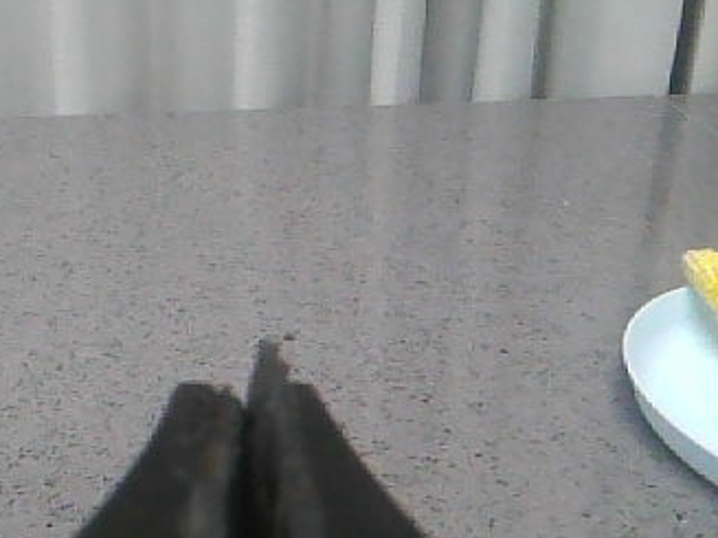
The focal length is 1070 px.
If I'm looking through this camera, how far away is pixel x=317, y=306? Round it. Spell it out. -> Fifty-three centimetres.
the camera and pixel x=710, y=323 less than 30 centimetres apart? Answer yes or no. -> No.
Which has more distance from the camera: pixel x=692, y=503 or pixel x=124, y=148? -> Pixel x=124, y=148.
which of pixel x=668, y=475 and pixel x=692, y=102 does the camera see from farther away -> Pixel x=692, y=102.
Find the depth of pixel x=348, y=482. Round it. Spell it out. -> Ten centimetres.
